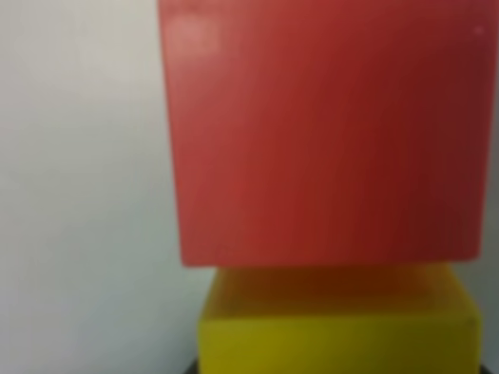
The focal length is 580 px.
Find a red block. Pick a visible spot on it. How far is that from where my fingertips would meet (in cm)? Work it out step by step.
Where the fingertips would meet: pixel (318, 372), depth: about 12.0 cm
Red block: pixel (330, 119), depth: about 8.2 cm
Ahead = object depth - fingertip depth = 8.2 - 12.0 = -3.8 cm
Right of the fingertips: about 0.1 cm
Down from the fingertips: about -4.5 cm
Distance = sqrt(ahead^2 + right^2 + down^2) = sqrt((-3.8)^2 + 0.1^2 + (-4.5)^2) = 5.9 cm
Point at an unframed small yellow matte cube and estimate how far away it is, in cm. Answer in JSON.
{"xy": [349, 361], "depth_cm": 9.5}
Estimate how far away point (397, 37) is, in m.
0.079
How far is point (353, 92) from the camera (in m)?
0.081
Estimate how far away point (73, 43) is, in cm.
11.5
